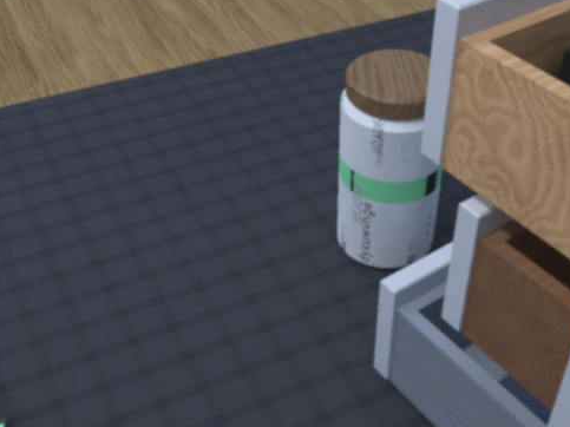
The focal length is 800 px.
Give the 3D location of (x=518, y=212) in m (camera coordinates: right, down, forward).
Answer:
(0.093, 0.000, 0.312)

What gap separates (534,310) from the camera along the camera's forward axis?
0.33 metres

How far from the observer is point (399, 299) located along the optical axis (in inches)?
16.53

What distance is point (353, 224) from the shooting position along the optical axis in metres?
0.53

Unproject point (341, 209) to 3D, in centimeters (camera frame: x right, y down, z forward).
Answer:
(3.8, -0.3, 53.4)

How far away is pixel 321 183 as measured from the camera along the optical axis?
0.62 m

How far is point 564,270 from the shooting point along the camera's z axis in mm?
393

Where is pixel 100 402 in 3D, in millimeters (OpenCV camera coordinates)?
(-105, 109, 466)

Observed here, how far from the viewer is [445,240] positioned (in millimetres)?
566

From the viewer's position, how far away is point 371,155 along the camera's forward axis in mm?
482

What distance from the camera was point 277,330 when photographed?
0.50 meters

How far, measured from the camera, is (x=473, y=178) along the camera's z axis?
0.33 meters
